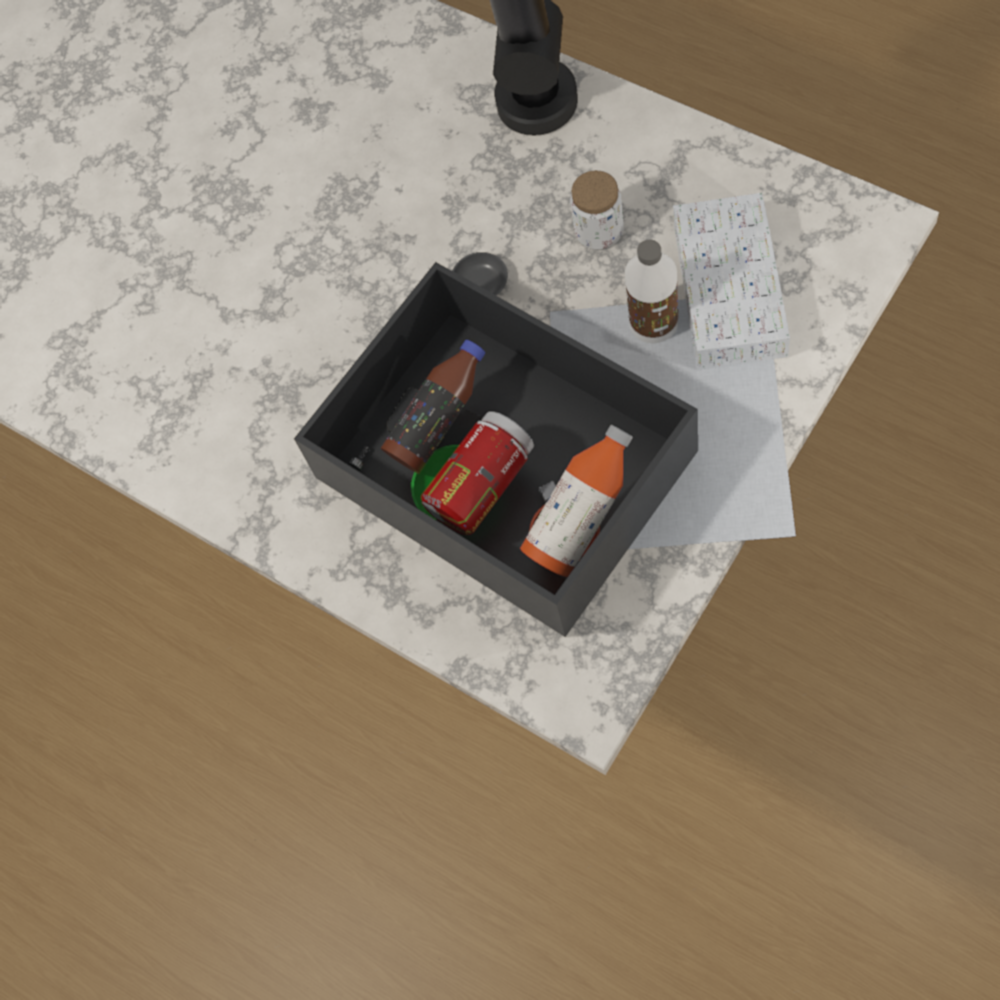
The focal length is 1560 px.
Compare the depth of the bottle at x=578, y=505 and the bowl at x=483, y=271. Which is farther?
The bowl.
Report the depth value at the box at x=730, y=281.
About 2.03 m.
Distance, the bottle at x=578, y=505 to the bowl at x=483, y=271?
About 0.45 m.
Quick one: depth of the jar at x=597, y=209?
About 2.04 m.
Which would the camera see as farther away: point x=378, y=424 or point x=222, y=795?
Point x=222, y=795.
